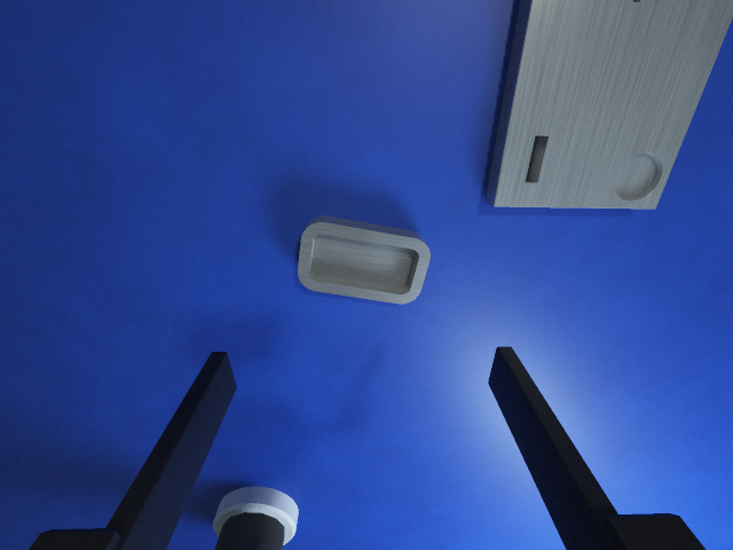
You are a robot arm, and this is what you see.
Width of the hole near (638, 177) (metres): 0.03
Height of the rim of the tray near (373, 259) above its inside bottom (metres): 0.01
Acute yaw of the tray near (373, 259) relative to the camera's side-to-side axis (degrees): 11
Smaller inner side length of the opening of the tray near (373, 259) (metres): 0.04
